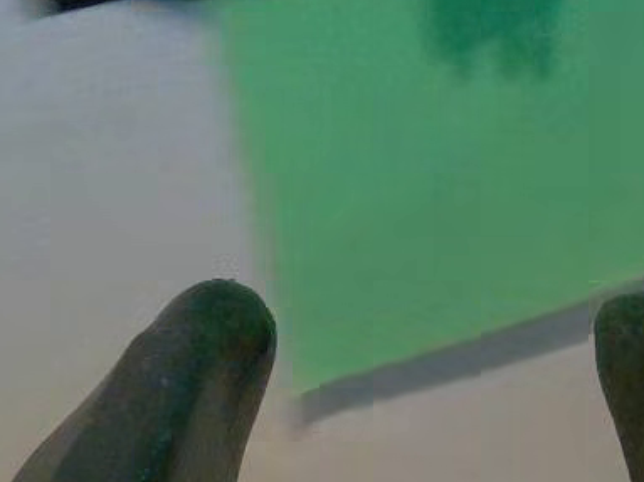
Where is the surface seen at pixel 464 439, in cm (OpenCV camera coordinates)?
(7.8, 10.8, 36.2)

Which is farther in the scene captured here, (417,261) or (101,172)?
(417,261)

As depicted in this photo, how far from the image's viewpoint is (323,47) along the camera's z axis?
236mm

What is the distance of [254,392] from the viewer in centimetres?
9.7

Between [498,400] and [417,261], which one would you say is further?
[498,400]

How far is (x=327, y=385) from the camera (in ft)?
1.01

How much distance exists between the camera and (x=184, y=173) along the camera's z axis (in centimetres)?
24.4

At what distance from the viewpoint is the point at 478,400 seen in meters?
0.35

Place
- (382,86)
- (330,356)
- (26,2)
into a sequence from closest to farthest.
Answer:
(26,2) → (382,86) → (330,356)

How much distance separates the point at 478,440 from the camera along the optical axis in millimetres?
367

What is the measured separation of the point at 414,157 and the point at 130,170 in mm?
105

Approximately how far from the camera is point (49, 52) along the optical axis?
212 millimetres

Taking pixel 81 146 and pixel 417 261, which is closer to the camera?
pixel 81 146

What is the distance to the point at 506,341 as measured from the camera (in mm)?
335

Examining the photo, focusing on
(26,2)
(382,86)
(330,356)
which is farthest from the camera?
(330,356)

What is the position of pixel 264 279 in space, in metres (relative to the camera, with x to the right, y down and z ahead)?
(-0.022, 0.016, 0.272)

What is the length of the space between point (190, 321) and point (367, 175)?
7.28 inches

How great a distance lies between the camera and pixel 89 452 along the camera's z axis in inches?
2.51

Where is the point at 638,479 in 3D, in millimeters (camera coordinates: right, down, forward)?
(42, 32, 86)

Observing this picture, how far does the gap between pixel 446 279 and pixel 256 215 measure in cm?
9.2

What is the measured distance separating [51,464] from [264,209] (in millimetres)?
197

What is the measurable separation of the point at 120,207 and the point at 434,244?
12.6 cm

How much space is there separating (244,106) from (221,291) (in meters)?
0.15
